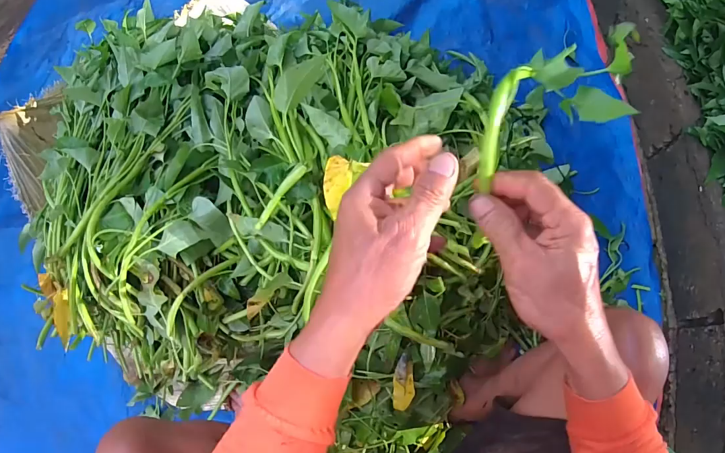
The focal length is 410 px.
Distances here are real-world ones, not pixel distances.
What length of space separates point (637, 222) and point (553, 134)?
0.293m

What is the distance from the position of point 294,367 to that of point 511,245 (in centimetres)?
17.8

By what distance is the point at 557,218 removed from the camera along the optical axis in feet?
0.865

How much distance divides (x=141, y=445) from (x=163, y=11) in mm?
1200

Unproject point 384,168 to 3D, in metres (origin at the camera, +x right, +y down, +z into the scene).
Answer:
(0.017, -0.045, 0.310)

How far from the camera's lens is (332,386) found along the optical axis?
0.280 m

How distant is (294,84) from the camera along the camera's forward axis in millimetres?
526

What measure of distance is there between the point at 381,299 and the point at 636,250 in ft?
2.679

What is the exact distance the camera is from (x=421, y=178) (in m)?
0.289

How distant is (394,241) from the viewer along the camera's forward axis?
0.273m

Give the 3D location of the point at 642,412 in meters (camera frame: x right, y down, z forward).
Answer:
(0.235, 0.145, 0.253)

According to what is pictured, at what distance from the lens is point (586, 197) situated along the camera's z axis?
0.838 m

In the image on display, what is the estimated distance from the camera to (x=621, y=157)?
86.8 centimetres

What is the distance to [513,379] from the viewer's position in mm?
496

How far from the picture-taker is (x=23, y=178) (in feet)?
2.395

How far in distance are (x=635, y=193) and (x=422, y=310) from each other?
656 mm

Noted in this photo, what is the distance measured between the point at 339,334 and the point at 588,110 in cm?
35.2

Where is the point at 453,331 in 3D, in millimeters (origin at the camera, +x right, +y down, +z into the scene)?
(152, 174, 651)
